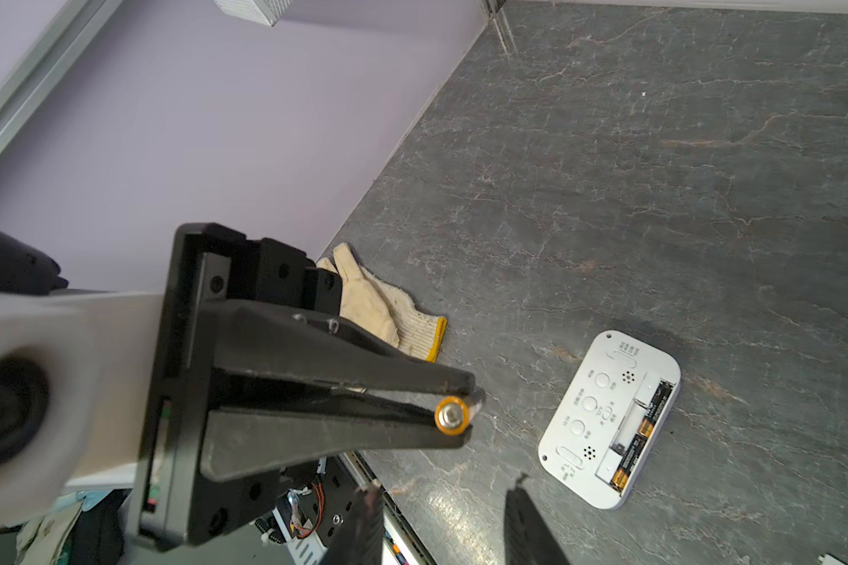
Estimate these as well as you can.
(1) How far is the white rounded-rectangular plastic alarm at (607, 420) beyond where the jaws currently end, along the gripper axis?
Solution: 7.5 inches or so.
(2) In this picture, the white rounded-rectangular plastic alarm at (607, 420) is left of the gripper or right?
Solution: Hmm, right.
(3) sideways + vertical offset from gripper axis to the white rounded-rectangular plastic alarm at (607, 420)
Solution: Shift 5.7 inches to the right and 5.8 inches down.
